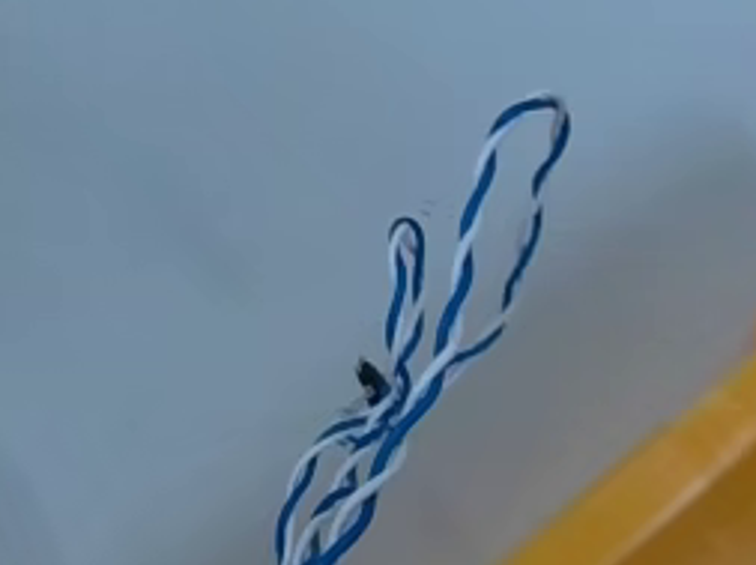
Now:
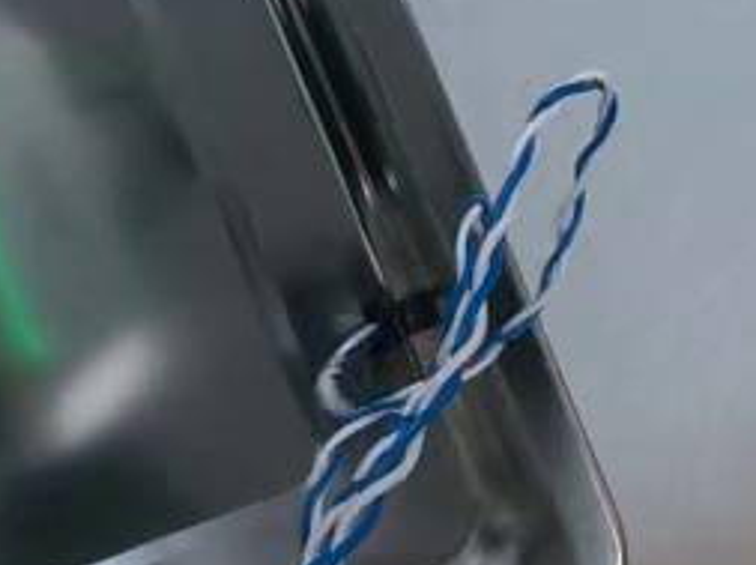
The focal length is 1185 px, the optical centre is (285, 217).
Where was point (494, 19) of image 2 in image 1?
out of view
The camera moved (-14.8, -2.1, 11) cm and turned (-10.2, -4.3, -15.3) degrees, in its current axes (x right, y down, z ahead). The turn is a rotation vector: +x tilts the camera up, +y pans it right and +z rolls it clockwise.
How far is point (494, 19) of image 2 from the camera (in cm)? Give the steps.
Same point in image 1: out of view, so can't triangulate
Depth: about 26.5 cm
